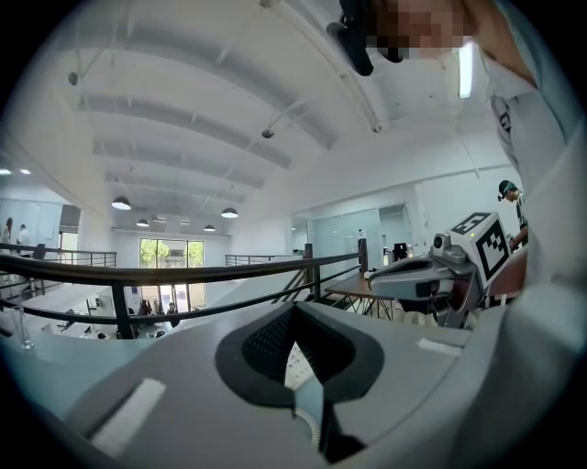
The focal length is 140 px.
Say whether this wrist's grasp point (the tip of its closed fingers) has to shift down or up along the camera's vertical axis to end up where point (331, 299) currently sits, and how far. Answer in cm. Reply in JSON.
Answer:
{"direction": "down", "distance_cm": 141.0}

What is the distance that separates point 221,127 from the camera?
2.453m

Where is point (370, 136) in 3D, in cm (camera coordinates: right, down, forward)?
(167.3, -207.7, 237.5)

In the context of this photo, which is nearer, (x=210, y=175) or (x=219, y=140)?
(x=219, y=140)

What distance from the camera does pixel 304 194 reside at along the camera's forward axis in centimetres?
362.2

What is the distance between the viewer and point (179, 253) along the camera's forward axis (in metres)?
5.257

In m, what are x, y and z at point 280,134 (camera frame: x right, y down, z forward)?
(-0.270, -2.295, 2.780)

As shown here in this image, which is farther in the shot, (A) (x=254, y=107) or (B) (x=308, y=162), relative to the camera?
(B) (x=308, y=162)

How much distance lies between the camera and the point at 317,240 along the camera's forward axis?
17.778 feet

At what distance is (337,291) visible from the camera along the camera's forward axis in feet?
3.838

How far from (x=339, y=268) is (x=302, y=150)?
3.870 metres

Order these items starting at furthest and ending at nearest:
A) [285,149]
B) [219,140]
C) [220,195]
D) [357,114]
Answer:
[220,195] > [285,149] > [219,140] > [357,114]

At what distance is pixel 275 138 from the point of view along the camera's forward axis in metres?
2.953

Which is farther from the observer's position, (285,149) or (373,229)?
(373,229)

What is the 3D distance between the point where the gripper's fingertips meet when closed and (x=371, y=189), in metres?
2.921

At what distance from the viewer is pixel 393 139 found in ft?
6.680

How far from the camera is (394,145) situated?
6.678 feet

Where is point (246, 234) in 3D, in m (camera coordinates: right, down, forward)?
(-1.958, 0.023, 5.758)

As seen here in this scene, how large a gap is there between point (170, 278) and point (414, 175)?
3238 millimetres

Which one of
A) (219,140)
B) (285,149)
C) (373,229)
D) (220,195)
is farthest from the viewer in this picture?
(220,195)

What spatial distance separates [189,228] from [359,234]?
6.493 m

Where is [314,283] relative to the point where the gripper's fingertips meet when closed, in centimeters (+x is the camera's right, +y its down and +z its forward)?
(20.5, 43.0, 117.0)

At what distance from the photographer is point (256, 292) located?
2.309 meters

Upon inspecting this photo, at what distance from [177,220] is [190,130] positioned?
4.215 meters

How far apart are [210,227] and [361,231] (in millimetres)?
5964

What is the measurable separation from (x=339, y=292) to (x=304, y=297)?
2245mm

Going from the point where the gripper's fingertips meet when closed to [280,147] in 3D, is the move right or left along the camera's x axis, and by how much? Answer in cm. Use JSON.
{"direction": "left", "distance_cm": 31.7}
